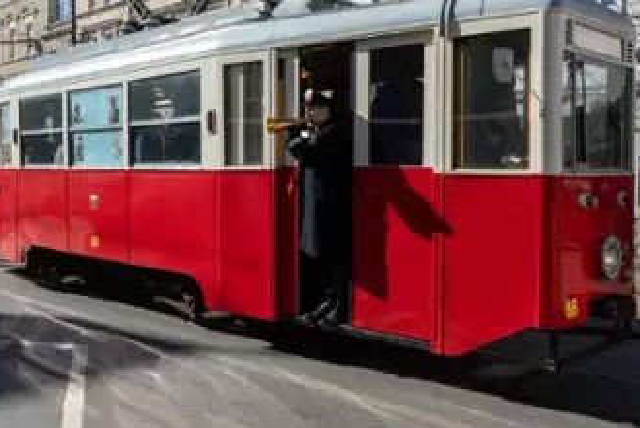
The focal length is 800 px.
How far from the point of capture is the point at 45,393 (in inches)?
236

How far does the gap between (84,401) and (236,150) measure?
7.80 ft

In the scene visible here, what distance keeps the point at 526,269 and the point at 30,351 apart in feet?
15.0

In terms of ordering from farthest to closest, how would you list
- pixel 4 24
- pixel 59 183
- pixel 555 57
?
pixel 4 24 > pixel 59 183 > pixel 555 57

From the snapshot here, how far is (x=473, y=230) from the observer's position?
18.1 feet

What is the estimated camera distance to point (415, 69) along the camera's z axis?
5775 millimetres

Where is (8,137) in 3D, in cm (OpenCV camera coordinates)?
(-426, -105, 1077)

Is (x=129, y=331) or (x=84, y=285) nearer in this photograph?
(x=129, y=331)

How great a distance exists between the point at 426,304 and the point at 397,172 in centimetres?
97

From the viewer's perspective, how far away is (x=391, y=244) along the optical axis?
5.98 m

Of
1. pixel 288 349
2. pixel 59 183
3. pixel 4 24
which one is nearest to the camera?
pixel 288 349

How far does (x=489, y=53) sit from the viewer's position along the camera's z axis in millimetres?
5429

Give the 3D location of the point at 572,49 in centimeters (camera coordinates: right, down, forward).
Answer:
(168, -110, 534)

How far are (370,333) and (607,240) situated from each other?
72.3 inches

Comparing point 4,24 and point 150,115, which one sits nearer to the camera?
point 150,115

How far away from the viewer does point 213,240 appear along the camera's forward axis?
281 inches

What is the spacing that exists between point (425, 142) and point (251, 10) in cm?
224

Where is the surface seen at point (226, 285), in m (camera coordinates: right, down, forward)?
(-0.83, 0.62, 7.09)

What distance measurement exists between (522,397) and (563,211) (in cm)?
158

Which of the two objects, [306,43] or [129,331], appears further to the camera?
[129,331]

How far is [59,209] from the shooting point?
31.5 feet

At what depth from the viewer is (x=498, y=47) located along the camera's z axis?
5.38 m

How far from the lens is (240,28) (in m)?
6.83
